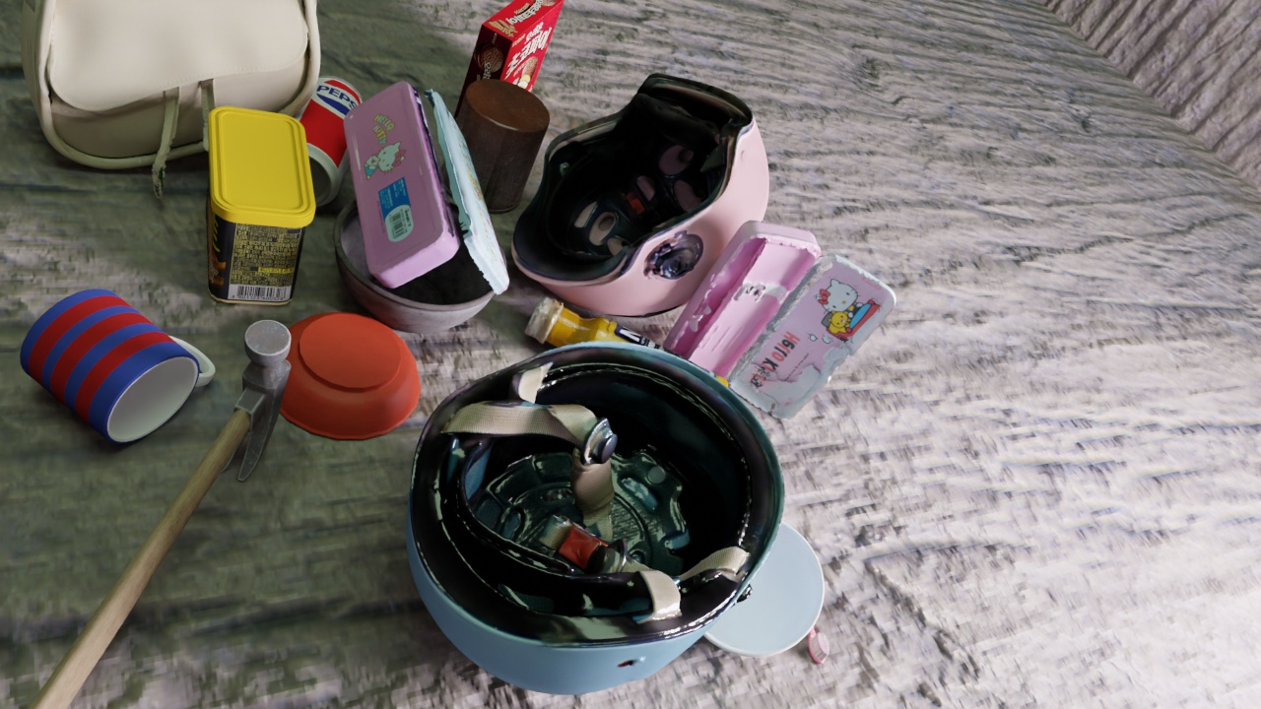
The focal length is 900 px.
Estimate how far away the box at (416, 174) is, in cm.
77.4
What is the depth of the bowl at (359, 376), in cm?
70.7
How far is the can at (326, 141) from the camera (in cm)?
84.8
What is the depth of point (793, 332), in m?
0.786
